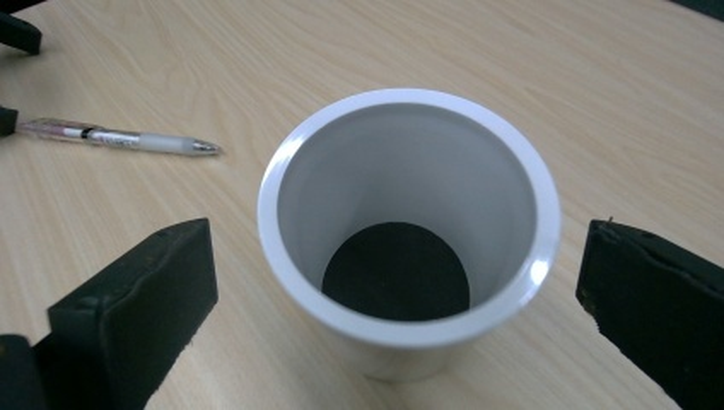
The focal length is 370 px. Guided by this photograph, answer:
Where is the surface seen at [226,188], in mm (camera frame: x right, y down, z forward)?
(-83, -10, 229)

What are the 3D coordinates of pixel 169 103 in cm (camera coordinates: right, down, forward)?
(-14.1, -7.4, 27.1)

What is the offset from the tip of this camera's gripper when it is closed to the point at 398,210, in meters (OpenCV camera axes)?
(0.008, -0.004, 0.057)

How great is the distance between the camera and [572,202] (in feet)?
0.70

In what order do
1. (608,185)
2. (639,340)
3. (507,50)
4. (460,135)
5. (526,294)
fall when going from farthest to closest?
(507,50)
(608,185)
(460,135)
(526,294)
(639,340)

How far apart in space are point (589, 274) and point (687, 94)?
262 mm

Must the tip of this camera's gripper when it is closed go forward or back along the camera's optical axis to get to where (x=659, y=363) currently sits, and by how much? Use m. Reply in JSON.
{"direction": "back", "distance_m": 0.046}

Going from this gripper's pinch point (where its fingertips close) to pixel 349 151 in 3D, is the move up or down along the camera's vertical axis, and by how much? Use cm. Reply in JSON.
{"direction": "up", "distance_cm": 2.6}

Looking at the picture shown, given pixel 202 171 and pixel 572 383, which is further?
pixel 202 171

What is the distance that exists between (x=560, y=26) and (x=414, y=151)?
0.24 metres

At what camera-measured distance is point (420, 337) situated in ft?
0.28

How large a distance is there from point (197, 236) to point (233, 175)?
0.546 ft

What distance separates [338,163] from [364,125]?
0.02 meters

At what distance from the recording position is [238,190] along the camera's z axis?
0.745ft

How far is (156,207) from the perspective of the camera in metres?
0.22

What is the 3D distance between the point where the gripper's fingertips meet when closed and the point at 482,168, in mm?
42

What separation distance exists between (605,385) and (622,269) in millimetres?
126

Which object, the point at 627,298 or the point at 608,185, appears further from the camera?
the point at 608,185

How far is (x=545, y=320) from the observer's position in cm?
17.9

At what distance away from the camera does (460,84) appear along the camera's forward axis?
0.879 feet

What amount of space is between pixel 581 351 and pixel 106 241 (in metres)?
0.26

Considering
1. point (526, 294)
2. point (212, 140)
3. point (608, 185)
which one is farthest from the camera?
point (212, 140)

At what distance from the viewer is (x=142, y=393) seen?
6.2cm

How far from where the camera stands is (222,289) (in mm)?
194

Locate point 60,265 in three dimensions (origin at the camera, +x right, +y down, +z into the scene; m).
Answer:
(-0.168, 0.034, 0.206)

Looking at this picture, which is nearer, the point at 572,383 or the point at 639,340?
the point at 639,340

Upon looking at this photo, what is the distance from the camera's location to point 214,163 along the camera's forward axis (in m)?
0.24
